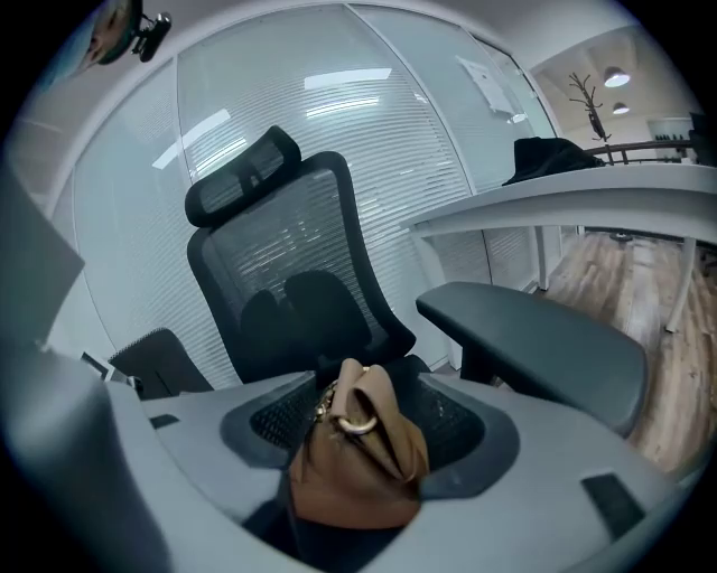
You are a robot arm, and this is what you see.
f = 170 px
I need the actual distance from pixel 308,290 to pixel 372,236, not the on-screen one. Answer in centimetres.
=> Best guess: 35.5 cm.
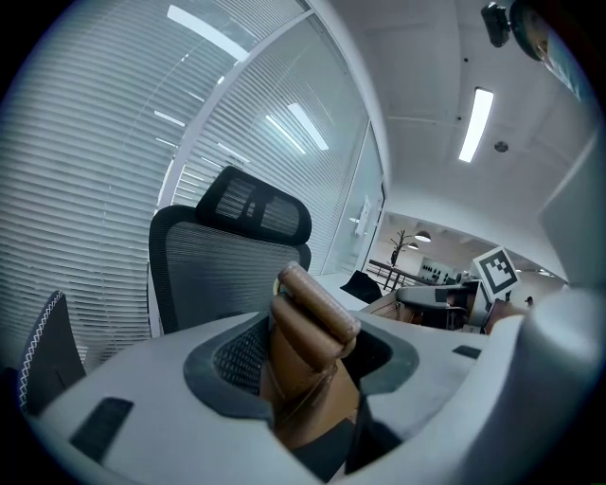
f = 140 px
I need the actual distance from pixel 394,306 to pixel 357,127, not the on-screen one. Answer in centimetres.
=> Best guess: 142.7 cm.
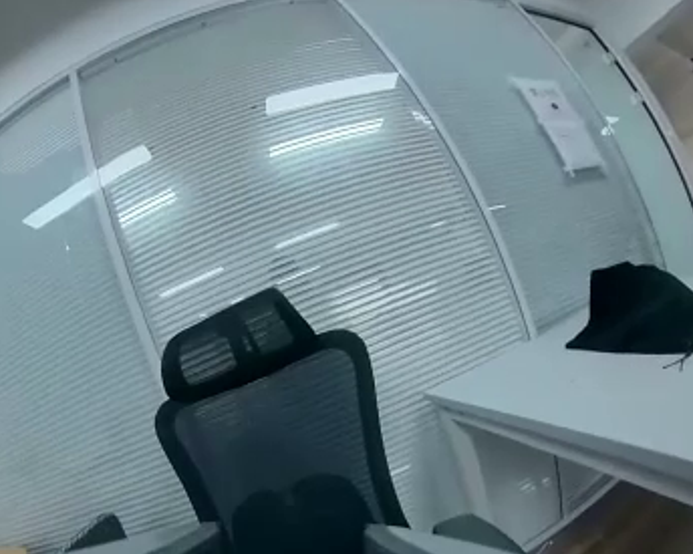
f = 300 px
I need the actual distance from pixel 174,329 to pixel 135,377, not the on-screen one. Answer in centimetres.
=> Best guess: 18.2 cm.
